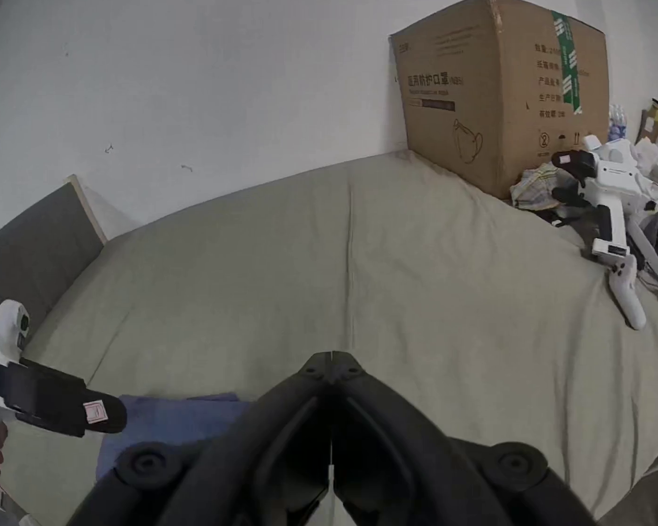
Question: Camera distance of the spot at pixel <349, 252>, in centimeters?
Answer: It's 49.6 cm away.

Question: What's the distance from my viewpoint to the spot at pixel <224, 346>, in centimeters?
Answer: 36.7 cm or so.

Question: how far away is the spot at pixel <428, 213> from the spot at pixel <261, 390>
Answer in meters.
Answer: Roughly 0.476 m.

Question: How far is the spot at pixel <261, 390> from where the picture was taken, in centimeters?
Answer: 29.8 cm from the camera.

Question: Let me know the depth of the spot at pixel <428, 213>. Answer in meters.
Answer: Looks like 0.552 m.

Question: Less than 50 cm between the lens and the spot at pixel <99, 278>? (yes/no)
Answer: No

